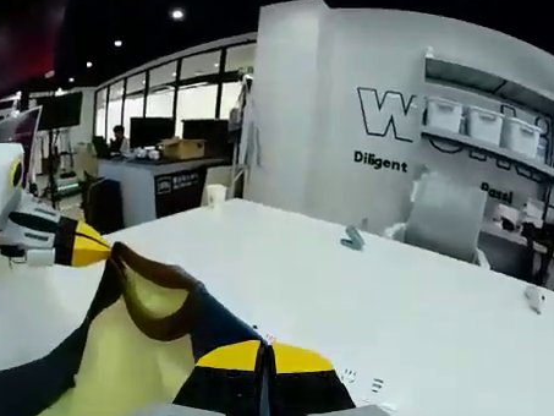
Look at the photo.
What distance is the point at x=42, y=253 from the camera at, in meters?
0.160 m
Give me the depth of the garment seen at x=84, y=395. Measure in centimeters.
17.0 cm
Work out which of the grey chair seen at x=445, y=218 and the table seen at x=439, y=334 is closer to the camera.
the table
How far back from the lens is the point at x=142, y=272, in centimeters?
19.7 cm
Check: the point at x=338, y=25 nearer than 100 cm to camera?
no
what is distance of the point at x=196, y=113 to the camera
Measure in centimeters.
378.9 cm
